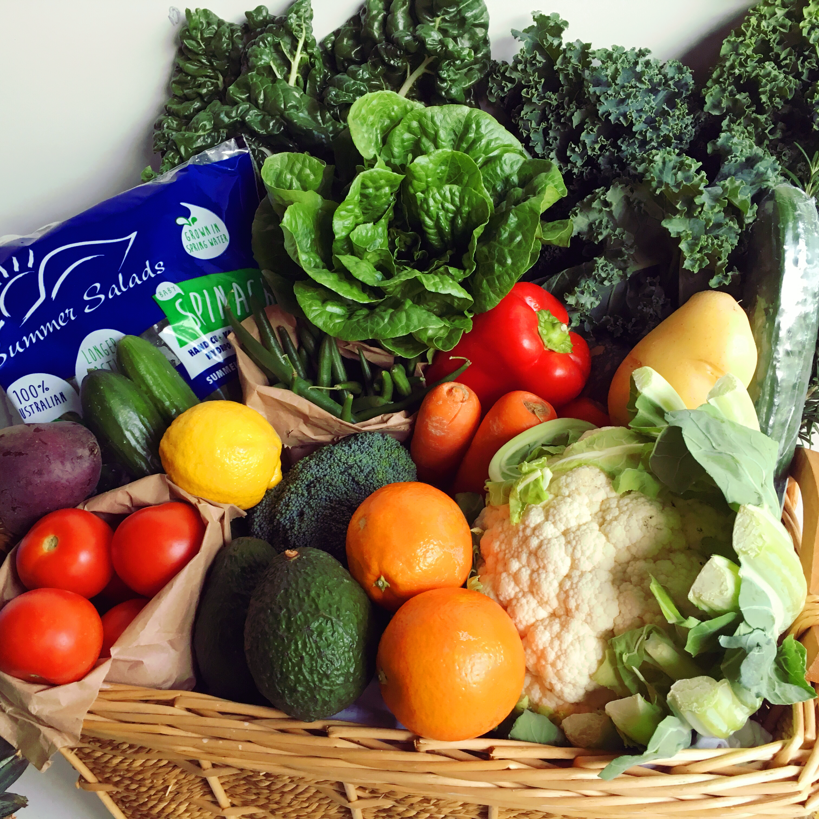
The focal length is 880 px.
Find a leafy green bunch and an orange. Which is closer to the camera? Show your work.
Leafy green bunch: at (630, 176), depth ≈ 59.3 cm
Orange: at (451, 664), depth ≈ 42.7 cm
Compare the depths: 42.7 < 59.3
Answer: orange
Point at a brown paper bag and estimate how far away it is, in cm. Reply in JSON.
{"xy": [301, 411], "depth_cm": 58.6}
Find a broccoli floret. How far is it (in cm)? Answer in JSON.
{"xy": [329, 493], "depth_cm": 55.2}
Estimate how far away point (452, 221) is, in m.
0.580
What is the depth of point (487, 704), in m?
0.431
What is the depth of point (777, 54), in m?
0.591
